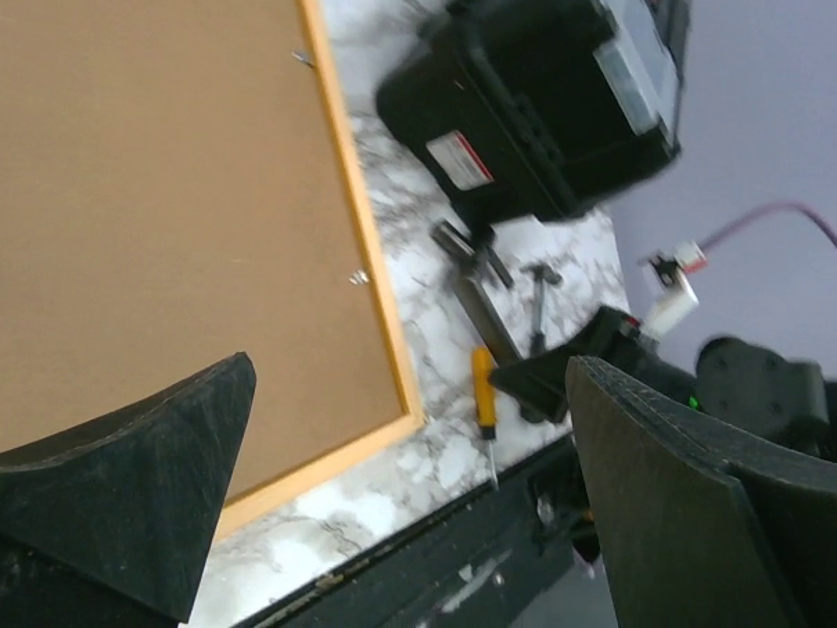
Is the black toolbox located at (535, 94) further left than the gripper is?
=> no
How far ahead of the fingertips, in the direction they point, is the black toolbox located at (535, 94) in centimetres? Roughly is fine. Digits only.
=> 30
